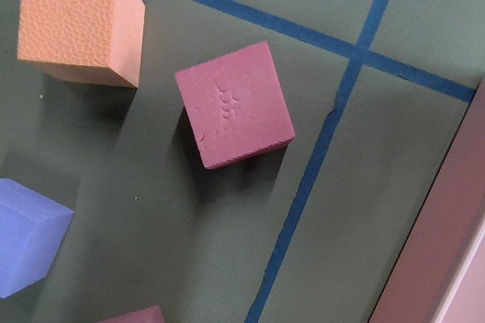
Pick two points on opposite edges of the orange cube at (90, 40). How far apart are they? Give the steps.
Actual size ≈ 8.3 cm
Edges: (18, 35), (142, 44)
Size in the image = sqrt((142 - 18)^2 + (44 - 35)^2) = 124 px
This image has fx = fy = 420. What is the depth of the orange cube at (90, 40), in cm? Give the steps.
Distance from the camera = focal length * actual size / size in the image = 420 * 8.3 / 124 = 28.1 cm
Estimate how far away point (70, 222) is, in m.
0.333
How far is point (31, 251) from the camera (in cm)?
29.0
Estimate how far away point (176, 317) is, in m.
0.337
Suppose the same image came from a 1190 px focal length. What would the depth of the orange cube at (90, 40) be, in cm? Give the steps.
Distance from the camera = focal length * actual size / size in the image = 1190 * 8.3 / 124 = 79.7 cm
